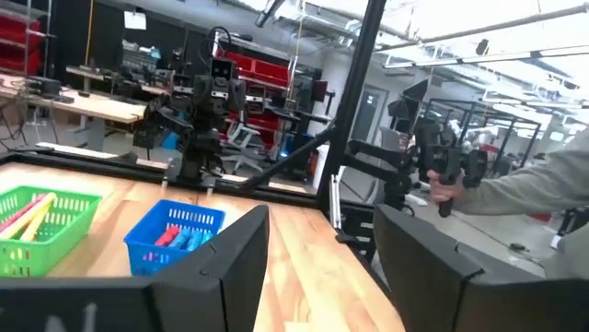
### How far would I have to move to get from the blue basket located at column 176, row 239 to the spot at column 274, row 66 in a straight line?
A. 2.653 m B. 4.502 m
B.

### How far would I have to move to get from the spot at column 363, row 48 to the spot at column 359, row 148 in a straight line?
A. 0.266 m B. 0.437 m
A.

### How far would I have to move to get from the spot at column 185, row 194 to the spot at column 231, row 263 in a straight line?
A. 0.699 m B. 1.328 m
A.

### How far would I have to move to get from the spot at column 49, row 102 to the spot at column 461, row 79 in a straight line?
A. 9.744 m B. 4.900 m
B.

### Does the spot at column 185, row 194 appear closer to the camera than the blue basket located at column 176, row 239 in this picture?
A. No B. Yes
A.

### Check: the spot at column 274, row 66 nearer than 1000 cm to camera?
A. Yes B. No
A.

